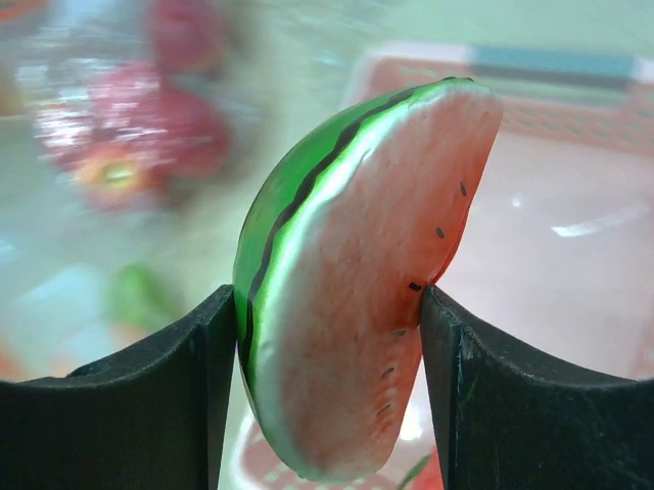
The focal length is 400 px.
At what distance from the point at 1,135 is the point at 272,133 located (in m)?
0.47

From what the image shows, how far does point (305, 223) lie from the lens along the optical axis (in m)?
0.10

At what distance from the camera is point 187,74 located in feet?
1.24

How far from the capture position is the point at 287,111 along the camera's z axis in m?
0.37

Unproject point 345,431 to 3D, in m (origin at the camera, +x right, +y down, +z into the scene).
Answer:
(0.004, 0.059, 0.130)

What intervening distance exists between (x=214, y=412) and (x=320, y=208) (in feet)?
0.20

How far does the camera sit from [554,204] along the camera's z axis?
26.8 cm

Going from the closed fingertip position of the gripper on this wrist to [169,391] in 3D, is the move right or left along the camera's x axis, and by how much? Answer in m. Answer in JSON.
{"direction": "left", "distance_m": 0.031}

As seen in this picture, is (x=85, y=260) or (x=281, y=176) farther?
(x=85, y=260)

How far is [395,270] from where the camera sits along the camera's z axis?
0.12 meters

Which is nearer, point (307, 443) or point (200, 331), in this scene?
point (200, 331)

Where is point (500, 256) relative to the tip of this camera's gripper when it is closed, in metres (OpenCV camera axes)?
(0.117, -0.011, 0.128)

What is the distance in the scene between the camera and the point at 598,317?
251 mm

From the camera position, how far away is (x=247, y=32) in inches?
15.83

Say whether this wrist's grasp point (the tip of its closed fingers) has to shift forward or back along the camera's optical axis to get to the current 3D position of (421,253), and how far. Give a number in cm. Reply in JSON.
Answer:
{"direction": "back", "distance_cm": 2.8}

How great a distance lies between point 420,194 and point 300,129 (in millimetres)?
271

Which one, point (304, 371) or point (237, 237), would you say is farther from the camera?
point (237, 237)

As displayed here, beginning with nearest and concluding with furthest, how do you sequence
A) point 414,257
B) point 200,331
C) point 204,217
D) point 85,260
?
point 200,331 → point 414,257 → point 204,217 → point 85,260

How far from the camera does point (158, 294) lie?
15.04 inches

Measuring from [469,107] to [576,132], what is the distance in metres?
0.17

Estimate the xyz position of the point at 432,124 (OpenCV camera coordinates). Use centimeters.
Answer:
(2.7, -3.5, 10.9)

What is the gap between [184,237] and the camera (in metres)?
0.40

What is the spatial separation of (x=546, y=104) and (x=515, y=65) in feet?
0.13

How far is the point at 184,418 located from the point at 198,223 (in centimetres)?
33.3

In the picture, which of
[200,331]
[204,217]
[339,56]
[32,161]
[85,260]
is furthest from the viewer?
[32,161]

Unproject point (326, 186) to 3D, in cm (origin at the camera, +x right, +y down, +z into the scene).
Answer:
(-0.2, -1.6, 9.9)

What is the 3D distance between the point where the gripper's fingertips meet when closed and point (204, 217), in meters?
0.28
